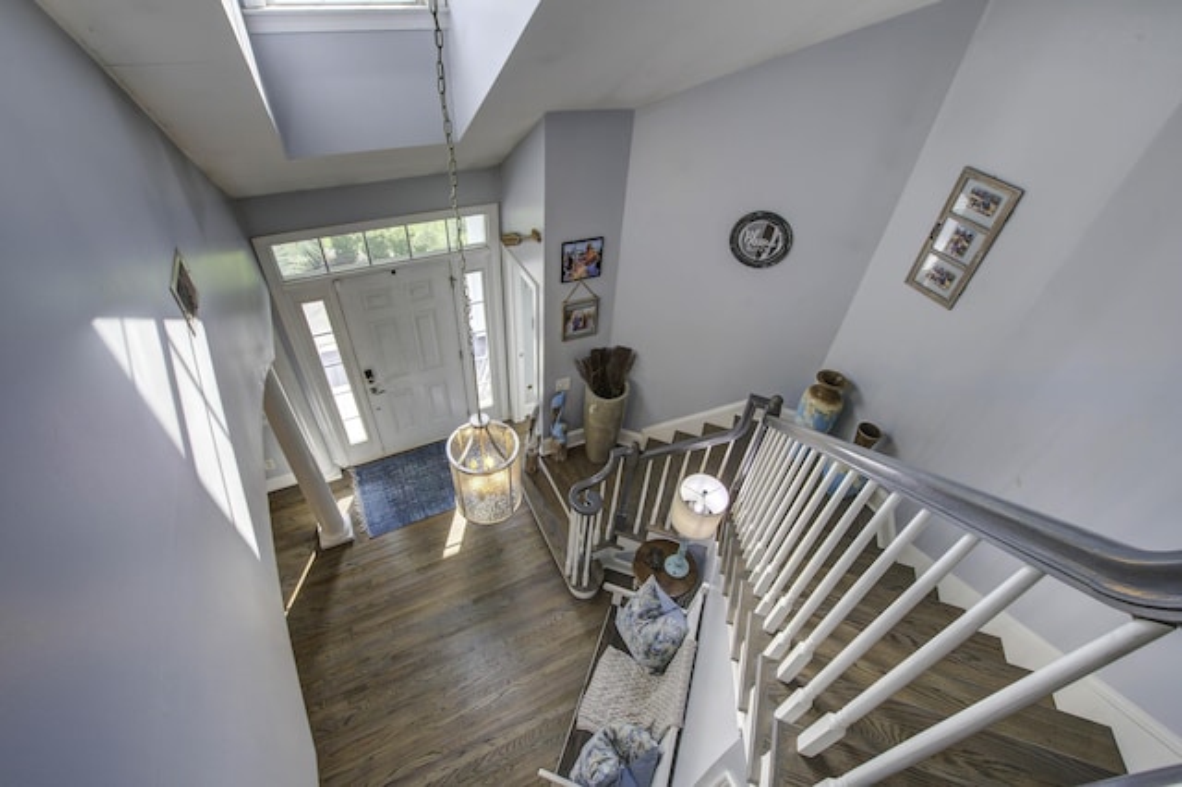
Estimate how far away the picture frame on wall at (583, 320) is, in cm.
405.5
